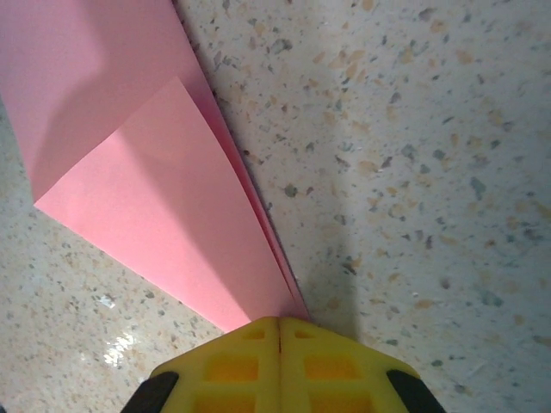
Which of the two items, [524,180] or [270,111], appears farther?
[270,111]

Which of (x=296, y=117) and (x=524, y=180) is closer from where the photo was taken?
(x=524, y=180)

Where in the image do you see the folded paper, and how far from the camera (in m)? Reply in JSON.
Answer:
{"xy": [164, 198], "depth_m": 0.107}

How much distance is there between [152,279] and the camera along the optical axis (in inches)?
4.70

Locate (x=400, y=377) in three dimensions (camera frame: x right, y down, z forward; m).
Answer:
(0.023, 0.031, 0.061)

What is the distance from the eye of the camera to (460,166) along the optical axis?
0.07m

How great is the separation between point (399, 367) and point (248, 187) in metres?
0.06

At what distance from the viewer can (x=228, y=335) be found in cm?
7.9

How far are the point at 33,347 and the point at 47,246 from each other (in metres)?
0.06

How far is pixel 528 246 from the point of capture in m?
0.06

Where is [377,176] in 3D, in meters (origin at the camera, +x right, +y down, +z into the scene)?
(0.023, -0.008, 0.076)

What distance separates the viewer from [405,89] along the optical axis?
0.234 ft

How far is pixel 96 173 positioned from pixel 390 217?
10.2 centimetres

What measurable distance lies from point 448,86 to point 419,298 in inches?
1.78

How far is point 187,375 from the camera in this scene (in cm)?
6.3

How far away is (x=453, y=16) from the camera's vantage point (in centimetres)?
6.5

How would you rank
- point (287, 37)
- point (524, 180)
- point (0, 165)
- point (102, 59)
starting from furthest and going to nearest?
point (0, 165) → point (102, 59) → point (287, 37) → point (524, 180)

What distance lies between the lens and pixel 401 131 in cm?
7.3
